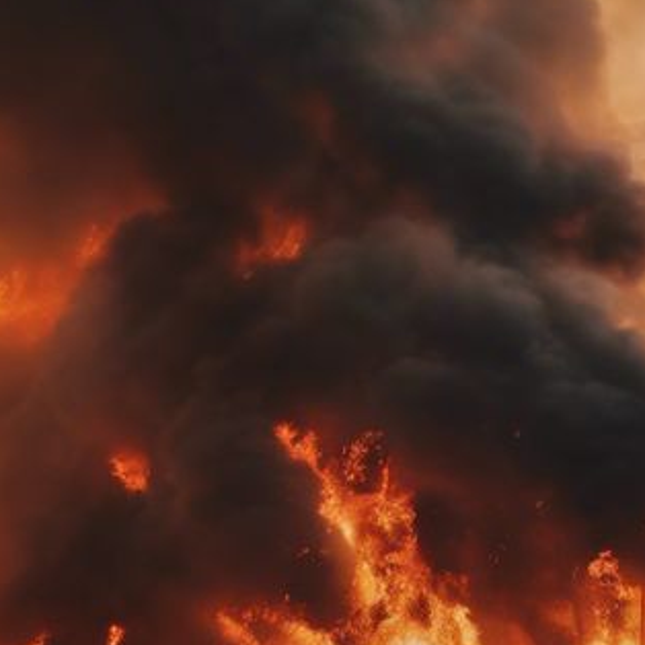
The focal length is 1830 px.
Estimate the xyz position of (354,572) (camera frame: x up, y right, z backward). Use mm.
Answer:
(-3903, 490, -28588)

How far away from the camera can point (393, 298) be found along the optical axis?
2867cm

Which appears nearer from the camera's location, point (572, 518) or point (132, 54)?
point (572, 518)

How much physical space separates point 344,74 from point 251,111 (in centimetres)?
183

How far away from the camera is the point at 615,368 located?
28481mm

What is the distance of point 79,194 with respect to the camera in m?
34.4

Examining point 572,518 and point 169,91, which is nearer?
point 572,518

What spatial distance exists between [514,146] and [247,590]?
853cm

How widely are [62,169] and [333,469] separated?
28.3ft

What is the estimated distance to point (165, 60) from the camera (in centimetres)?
3249

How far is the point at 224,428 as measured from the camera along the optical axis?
29.0m

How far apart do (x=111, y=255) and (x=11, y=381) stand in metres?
3.96

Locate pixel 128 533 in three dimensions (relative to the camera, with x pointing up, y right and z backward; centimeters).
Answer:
(-344, -316, -3017)

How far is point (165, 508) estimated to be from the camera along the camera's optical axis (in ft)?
96.8

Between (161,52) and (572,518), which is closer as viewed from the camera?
(572,518)

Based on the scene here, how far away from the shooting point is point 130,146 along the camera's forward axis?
3322 centimetres

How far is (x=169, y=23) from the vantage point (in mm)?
32716

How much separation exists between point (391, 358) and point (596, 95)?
841 cm

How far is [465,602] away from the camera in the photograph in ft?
90.7

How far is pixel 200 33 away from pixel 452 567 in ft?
34.9

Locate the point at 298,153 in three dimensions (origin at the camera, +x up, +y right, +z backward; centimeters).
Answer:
(287, -39, -3147)
